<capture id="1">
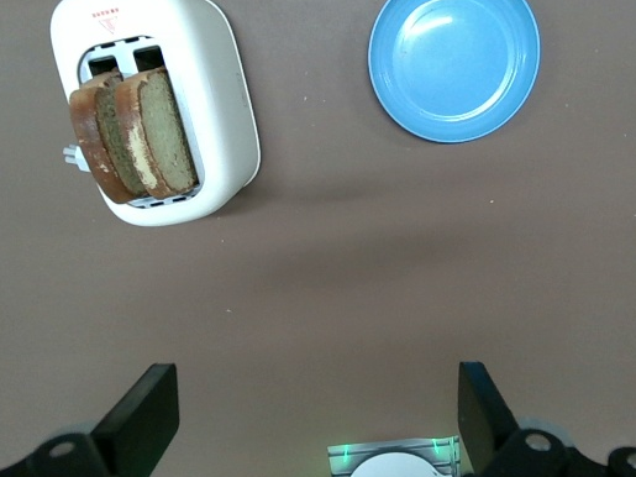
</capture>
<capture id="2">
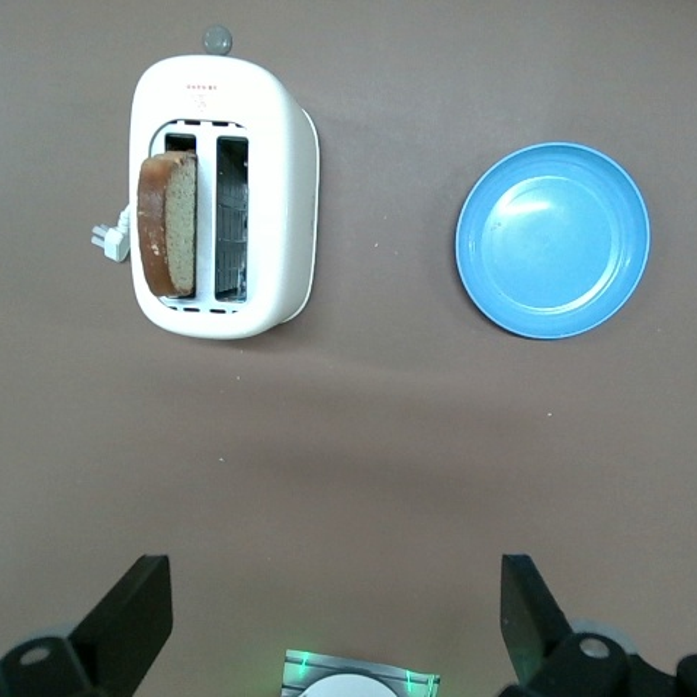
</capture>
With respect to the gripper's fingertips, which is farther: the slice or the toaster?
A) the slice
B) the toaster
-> B
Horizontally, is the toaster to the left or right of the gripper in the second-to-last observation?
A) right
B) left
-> B
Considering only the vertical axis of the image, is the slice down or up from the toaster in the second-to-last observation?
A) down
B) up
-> A
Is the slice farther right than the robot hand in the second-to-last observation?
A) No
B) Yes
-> A
